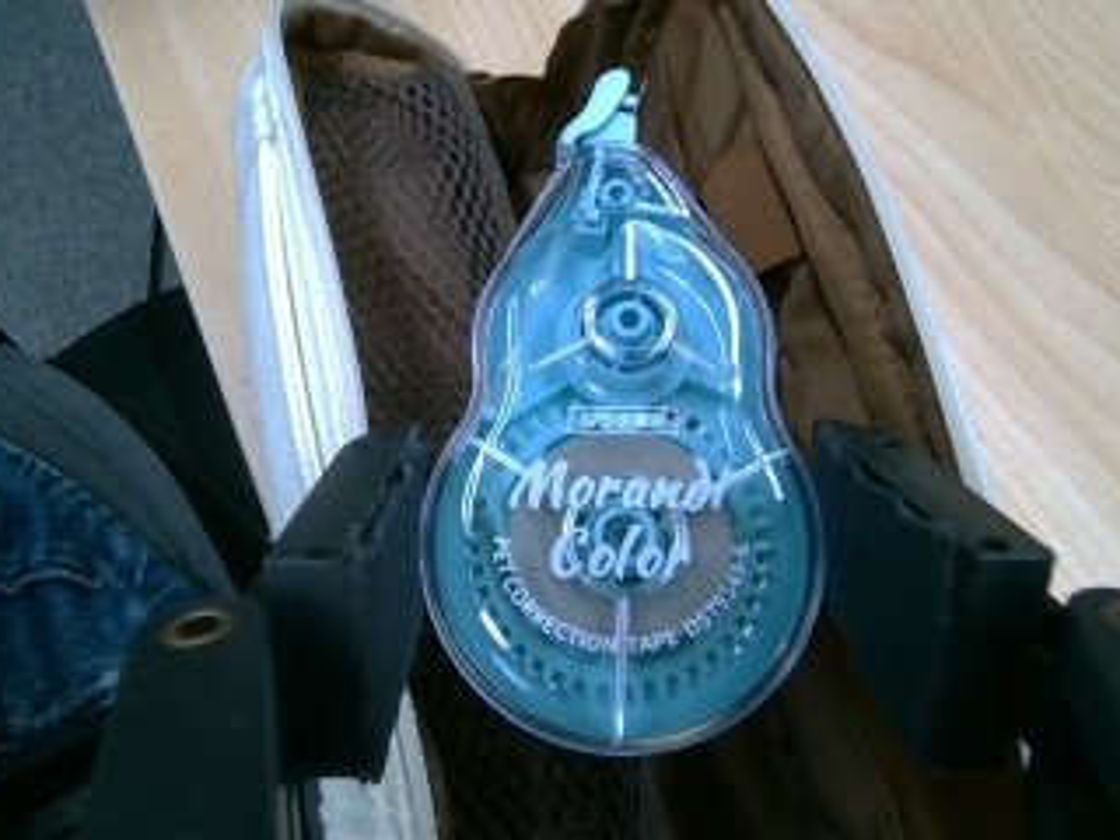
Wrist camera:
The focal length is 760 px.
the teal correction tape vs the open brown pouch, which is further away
The open brown pouch.
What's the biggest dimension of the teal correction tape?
6.0 cm.
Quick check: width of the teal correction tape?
3.9 cm.
